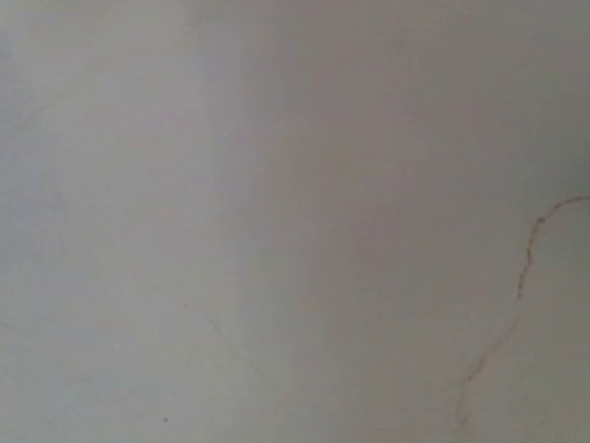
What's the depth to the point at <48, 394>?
Roughly 17.6cm.
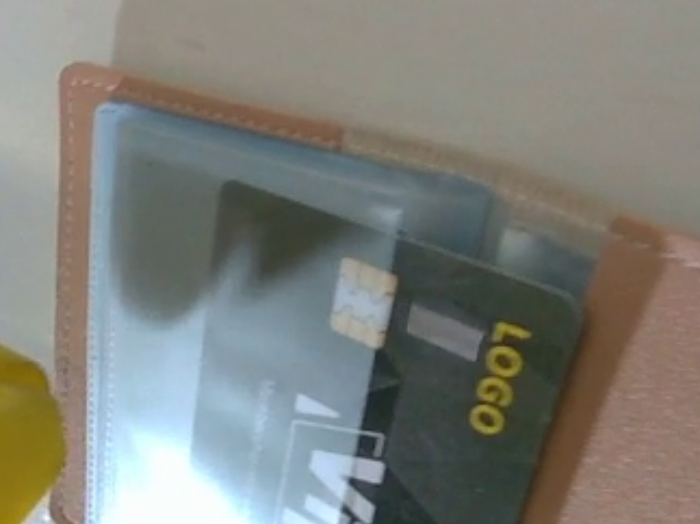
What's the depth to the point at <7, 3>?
Roughly 16.5cm.
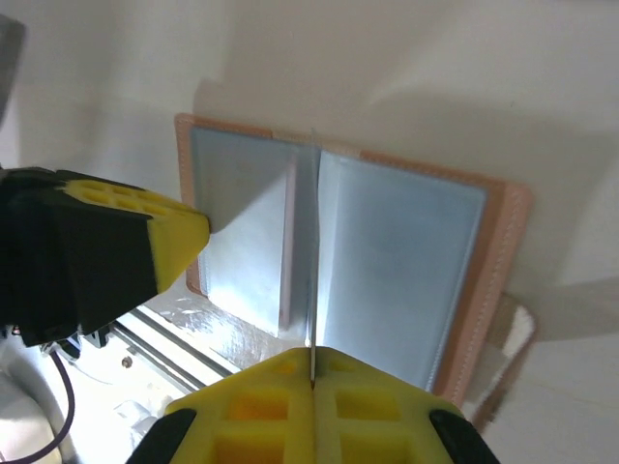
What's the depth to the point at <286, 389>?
Roughly 7.0cm.
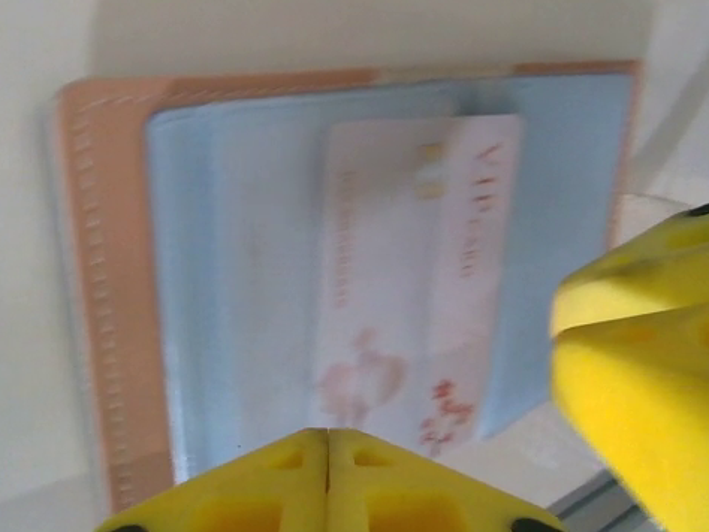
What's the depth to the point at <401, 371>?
Roughly 13.2cm.
